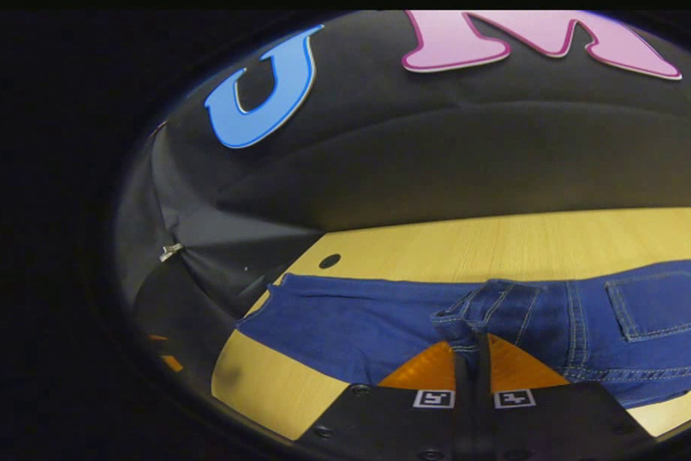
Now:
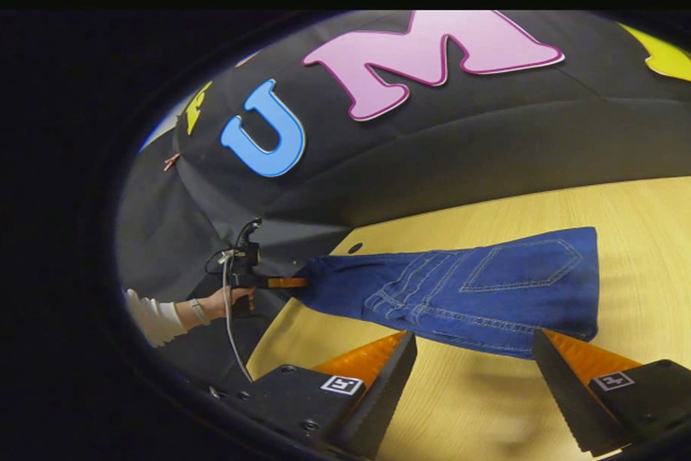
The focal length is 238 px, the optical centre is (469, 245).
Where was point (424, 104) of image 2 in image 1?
[521, 72]
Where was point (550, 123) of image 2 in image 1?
[647, 140]
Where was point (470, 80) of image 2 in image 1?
[590, 64]
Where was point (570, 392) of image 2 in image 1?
on the gripper
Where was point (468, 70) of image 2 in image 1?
[593, 54]
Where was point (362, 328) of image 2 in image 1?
hidden
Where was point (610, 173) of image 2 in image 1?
[672, 206]
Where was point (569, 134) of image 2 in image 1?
[657, 157]
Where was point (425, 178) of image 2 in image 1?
[466, 178]
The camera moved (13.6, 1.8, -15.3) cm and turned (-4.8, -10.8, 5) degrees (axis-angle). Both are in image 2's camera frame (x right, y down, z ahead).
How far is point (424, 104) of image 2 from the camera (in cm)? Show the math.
Same point in image 1: (521, 72)
Lens distortion: too large to triangulate
Depth by eye ≈ 31.3 cm
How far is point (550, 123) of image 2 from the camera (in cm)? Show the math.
Same point in image 1: (647, 140)
Lens distortion: too large to triangulate
Depth by eye ≈ 31.9 cm
